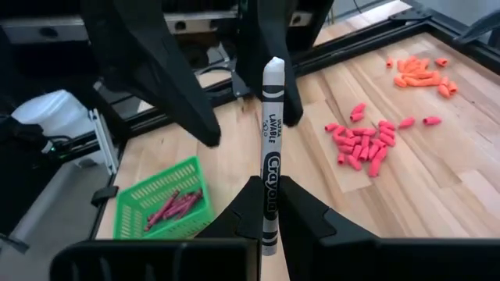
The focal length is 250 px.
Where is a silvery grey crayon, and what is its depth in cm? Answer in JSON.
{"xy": [269, 156], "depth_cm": 9.7}
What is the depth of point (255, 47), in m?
0.136
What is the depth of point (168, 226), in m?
0.349
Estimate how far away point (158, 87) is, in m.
0.112
